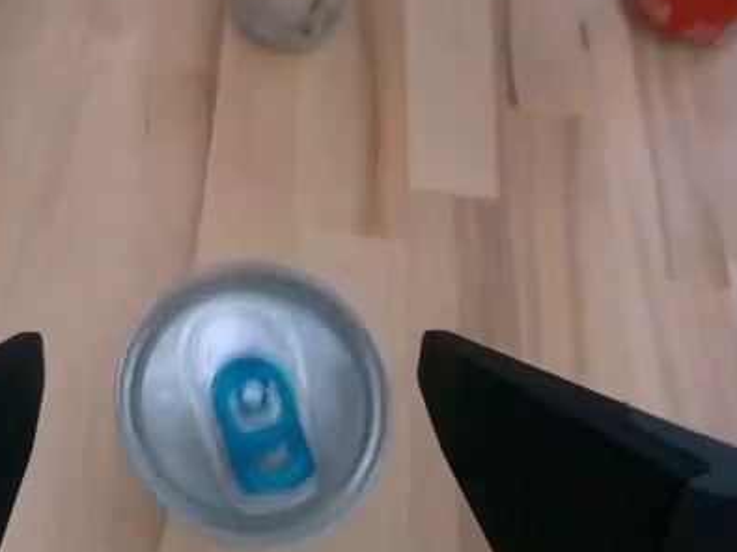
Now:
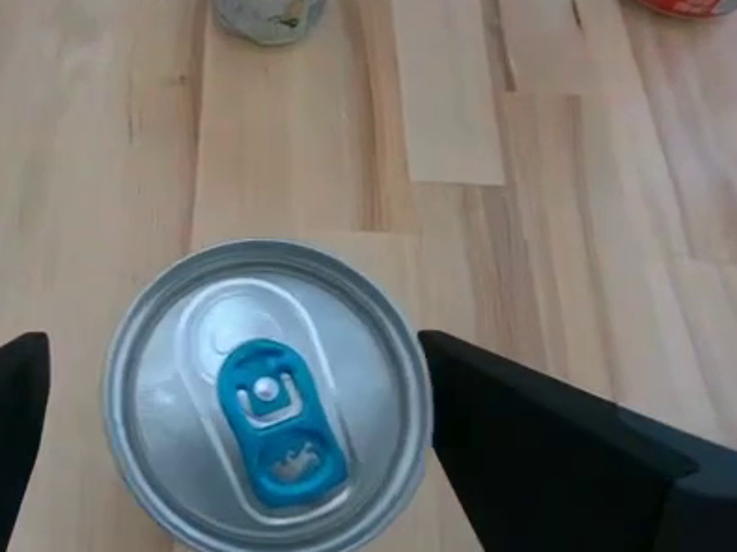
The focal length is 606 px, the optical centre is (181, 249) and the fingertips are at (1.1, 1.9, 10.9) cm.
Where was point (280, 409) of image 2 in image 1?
[262, 414]
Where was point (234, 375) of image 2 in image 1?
[226, 383]
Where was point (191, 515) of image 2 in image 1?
[185, 494]
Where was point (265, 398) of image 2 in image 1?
[251, 404]
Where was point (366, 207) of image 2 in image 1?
[365, 212]
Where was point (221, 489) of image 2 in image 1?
[210, 475]
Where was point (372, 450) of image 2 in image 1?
[337, 451]
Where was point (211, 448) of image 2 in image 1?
[202, 441]
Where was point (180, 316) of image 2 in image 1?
[183, 326]
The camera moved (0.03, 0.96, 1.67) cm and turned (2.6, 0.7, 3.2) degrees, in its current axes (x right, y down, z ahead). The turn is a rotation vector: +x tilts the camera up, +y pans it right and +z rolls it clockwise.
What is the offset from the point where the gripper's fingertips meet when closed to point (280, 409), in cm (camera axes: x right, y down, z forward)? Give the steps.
Same point in image 1: (262, 414)
Lens distortion: small
With the camera's turn undone = (262, 414) rotated by (-2.6, -0.7, -3.2) degrees = (265, 439)
Parallax in y = 439 - 409 = 30 px
Pixels from centre = 439 - 249 = 190 px
Depth = (focal length · move down - pixels from centre · move ahead) / parallax = (606 · 0.96 - 190 · 1.67) / 30 = (581.76 - 317.3) / 30 = 264.46 / 30 = 8.8 cm
Right of the camera = (x - centre x) · depth / focal length = (280 - 181) · 8.8 / 606 = 1.4 cm
Down from the camera = (y - centre y) · depth / focal length = (409 - 249) · 8.8 / 606 = 2.3 cm
From the fingertips = (right, down, depth) - fingertips = (1.4, 2.3, 8.8) - (1.1, 1.9, 10.9) = (0.3, 0.4, -2.1) cm
If I closed now, would that point be between the fingertips? yes
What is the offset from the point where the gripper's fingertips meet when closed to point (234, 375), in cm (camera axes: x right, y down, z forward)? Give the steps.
Same point in image 1: (226, 383)
Lens distortion: small
With the camera's turn undone = (226, 383) rotated by (-2.6, -0.7, -3.2) degrees = (227, 409)
Parallax in y = 409 - 375 = 34 px
Pixels from centre = 409 - 249 = 160 px
Depth = (focal length · move down - pixels from centre · move ahead) / parallax = (606 · 0.96 - 160 · 1.67) / 34 = (581.76 - 267.2) / 34 = 314.56 / 34 = 9.3 cm
Right of the camera = (x - centre x) · depth / focal length = (234 - 181) · 9.3 / 606 = 0.8 cm
Down from the camera = (y - centre y) · depth / focal length = (375 - 249) · 9.3 / 606 = 1.9 cm
From the fingertips = (right, down, depth) - fingertips = (0.8, 1.9, 9.3) - (1.1, 1.9, 10.9) = (-0.3, 0.0, -1.6) cm
If I closed now, would that point be between the fingertips? yes
